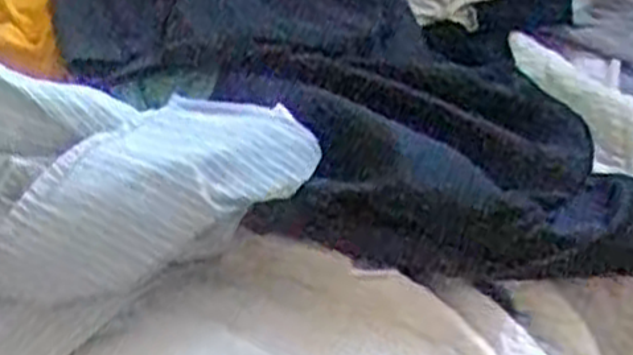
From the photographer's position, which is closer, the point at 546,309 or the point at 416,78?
the point at 546,309

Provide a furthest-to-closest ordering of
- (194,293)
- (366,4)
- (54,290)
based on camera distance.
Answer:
(366,4), (194,293), (54,290)

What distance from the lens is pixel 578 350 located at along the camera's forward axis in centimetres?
63.2

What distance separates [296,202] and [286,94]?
9.3 cm

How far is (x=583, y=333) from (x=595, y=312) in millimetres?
15

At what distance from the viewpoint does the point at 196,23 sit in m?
0.767

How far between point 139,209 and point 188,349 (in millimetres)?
92

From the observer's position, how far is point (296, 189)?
2.129ft

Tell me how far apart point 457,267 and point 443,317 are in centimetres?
3.9

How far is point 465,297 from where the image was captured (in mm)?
644

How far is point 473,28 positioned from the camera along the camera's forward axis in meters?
0.891

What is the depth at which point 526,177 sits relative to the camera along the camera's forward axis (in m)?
0.681

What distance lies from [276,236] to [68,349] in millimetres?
150

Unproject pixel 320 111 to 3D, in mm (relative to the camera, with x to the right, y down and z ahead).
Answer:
(3, -44, 706)

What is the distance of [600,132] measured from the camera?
0.788m

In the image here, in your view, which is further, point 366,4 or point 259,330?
point 366,4

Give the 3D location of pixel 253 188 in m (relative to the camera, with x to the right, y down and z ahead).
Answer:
(-0.038, 0.006, 0.634)

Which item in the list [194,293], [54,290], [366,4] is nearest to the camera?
[54,290]

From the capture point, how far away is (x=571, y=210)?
0.667 m

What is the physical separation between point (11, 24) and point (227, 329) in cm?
31.0

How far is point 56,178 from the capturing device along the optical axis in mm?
598

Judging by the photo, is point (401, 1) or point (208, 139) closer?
point (208, 139)

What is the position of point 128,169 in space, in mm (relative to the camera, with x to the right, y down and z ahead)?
(-110, -5, 612)
